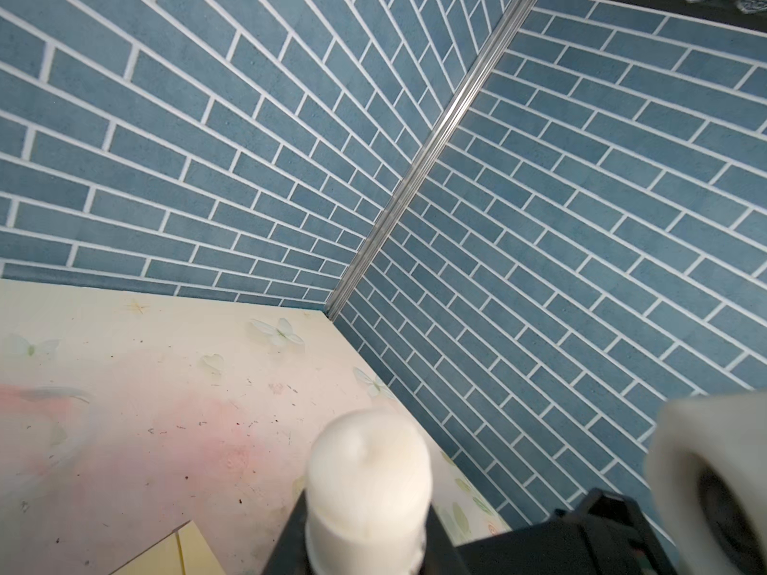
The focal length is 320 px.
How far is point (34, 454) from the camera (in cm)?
27.5
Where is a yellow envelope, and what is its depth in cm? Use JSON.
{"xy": [179, 556], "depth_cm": 27.8}
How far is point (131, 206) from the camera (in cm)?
44.7
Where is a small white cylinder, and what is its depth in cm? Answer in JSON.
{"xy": [387, 500], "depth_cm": 6.1}
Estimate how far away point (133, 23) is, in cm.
34.5
